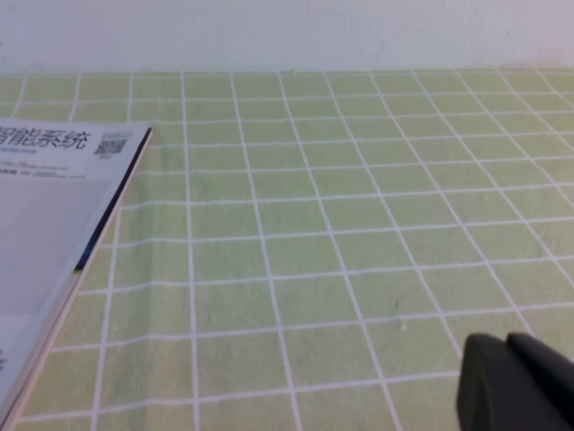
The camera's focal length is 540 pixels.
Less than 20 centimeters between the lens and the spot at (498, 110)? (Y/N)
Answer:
N
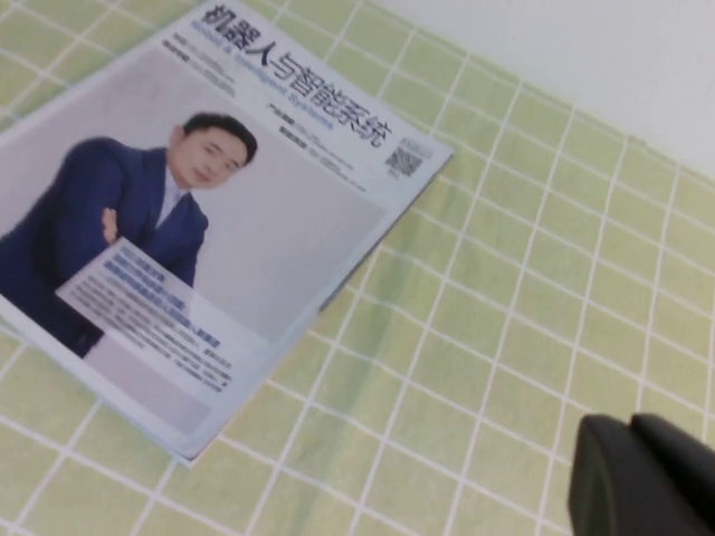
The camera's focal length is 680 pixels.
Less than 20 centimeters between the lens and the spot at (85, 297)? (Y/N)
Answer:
N
